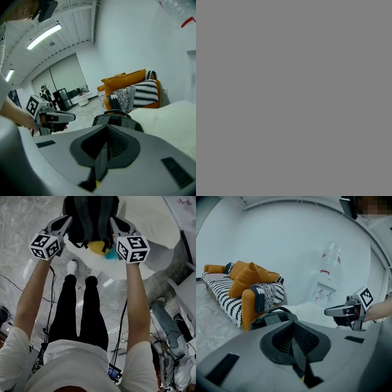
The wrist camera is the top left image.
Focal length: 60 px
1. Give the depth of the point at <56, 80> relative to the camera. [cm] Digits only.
293.9
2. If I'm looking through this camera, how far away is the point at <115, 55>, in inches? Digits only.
48.4
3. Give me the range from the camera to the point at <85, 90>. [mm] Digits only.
3143
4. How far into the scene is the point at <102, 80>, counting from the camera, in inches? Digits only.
19.9
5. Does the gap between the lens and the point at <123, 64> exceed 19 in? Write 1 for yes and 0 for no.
1
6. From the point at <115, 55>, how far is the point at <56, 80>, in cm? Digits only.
329.7
